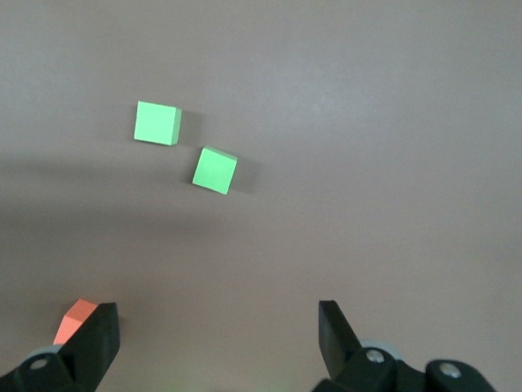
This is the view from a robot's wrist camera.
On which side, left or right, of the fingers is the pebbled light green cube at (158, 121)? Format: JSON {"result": "left"}
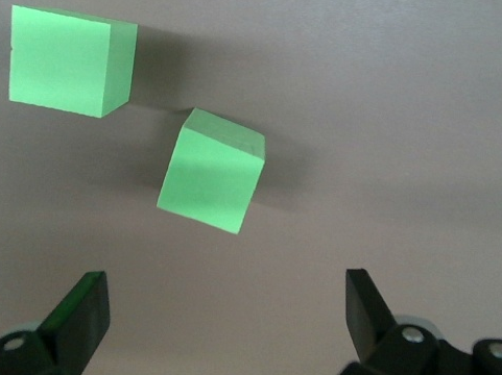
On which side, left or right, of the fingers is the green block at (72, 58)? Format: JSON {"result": "left"}
